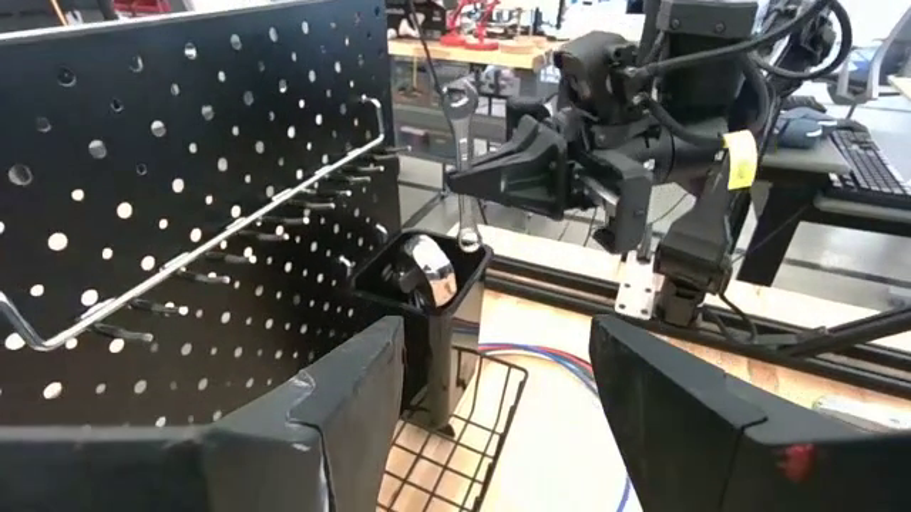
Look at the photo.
[request] Seen from the wrist camera, is moving the thin silver rod at (36,342) toward the small silver open-end wrench at (470,243) a move to the right or to the left?
[reply] Right
[request] The thin silver rod at (36,342) doesn't move. Which direction in the frame, up or down, does the small silver open-end wrench at (470,243) have to travel to reach it?
[reply] Down
[request] does moving the thin silver rod at (36,342) to the small silver open-end wrench at (470,243) mean bringing it closer to the camera or farther from the camera?
[reply] Farther
